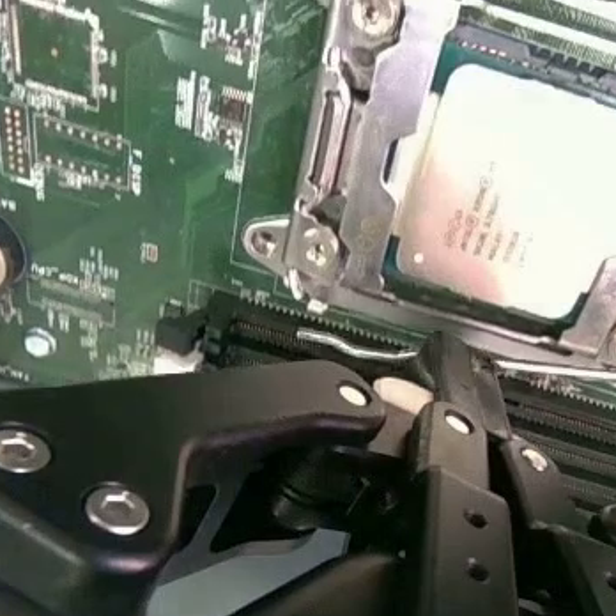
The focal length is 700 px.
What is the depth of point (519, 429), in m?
0.174
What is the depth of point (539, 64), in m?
0.120
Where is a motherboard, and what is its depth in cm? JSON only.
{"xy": [53, 169], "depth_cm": 14.9}
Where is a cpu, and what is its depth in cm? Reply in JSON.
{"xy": [530, 177], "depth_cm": 13.0}
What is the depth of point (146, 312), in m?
0.170
